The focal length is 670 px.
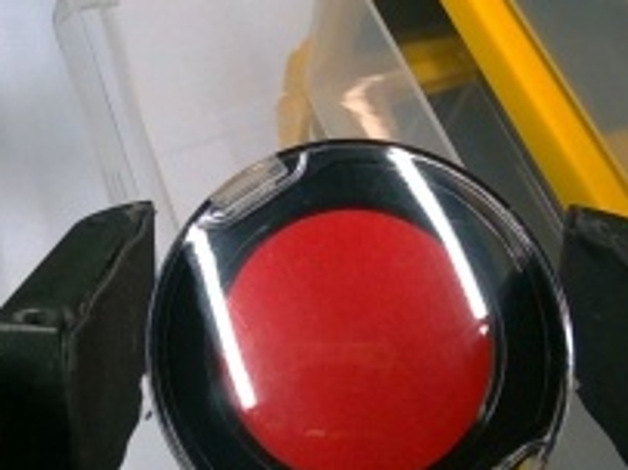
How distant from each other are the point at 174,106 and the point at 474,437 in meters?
0.17

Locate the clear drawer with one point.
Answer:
(224, 60)

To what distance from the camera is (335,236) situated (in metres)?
0.09

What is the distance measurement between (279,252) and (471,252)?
24 mm

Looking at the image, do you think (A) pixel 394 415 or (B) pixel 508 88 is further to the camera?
(B) pixel 508 88

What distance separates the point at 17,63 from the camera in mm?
378

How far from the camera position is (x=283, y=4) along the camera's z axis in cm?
20.0

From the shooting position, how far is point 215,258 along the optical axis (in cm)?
8.4

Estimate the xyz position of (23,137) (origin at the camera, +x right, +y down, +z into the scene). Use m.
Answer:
(-0.160, -0.054, 0.361)

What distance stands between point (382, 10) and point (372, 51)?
0.180 ft

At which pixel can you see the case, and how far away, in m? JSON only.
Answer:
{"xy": [357, 347], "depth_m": 0.082}

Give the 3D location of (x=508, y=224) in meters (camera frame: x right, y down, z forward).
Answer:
(0.025, -0.001, 0.086)

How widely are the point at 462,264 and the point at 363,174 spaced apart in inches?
0.67

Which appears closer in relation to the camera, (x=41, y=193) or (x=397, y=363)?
(x=397, y=363)

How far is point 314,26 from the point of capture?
21.3 cm

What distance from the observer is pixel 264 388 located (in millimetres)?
81

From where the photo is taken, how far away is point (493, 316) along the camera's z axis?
83 mm

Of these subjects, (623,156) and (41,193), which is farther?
(41,193)

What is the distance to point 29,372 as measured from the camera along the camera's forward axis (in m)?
0.07
